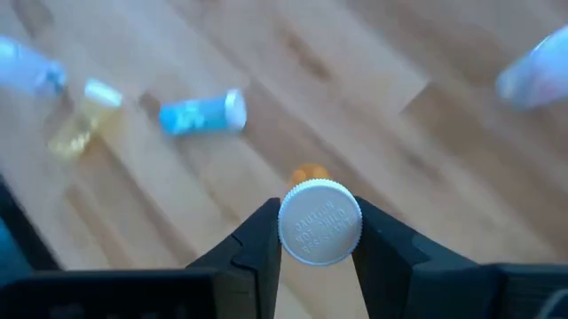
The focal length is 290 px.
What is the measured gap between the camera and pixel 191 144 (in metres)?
0.237

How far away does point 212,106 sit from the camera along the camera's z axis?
216mm

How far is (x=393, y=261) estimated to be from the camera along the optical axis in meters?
0.067

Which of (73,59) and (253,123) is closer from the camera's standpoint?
(253,123)

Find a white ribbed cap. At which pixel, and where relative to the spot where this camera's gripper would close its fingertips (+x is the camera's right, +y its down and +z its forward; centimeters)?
(319, 221), offset (-0.1, 0.1, -2.1)

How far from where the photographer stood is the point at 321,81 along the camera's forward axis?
0.746 ft

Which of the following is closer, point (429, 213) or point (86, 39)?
point (429, 213)

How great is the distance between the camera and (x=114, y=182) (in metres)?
0.242

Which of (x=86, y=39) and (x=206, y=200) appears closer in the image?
(x=206, y=200)

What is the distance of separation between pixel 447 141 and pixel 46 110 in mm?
345

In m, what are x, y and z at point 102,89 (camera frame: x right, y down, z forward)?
(-0.161, -0.061, 0.245)

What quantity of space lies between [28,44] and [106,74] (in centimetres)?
9.4

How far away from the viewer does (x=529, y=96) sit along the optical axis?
185 millimetres

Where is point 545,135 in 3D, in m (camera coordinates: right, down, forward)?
(0.180, -0.018, 0.199)

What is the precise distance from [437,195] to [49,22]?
1.244 ft

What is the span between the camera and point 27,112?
10.40 inches

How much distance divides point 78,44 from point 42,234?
174mm

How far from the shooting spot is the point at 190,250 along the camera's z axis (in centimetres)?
22.5
